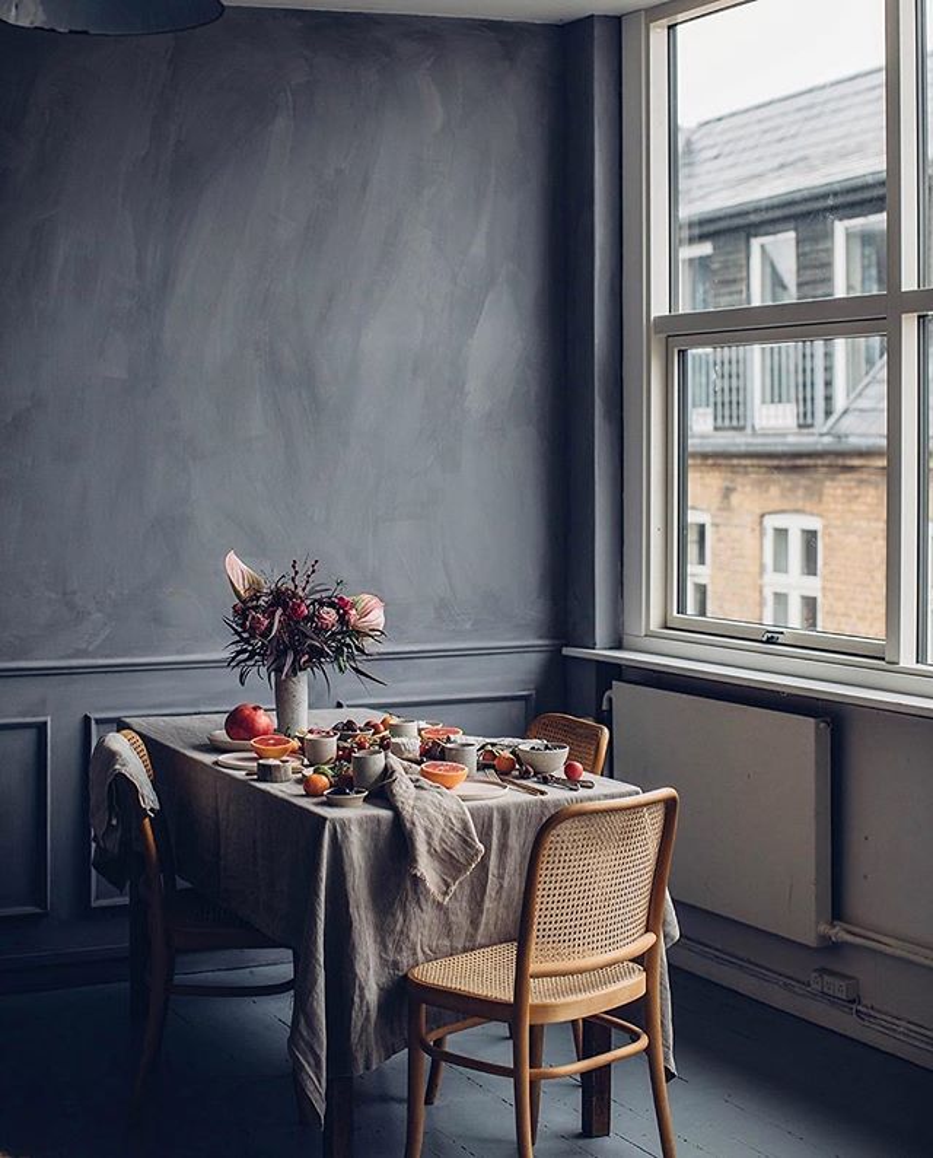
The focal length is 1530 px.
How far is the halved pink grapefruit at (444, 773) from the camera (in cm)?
349.8
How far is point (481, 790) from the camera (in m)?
3.500
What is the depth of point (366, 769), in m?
3.447
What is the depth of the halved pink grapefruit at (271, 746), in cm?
378.7
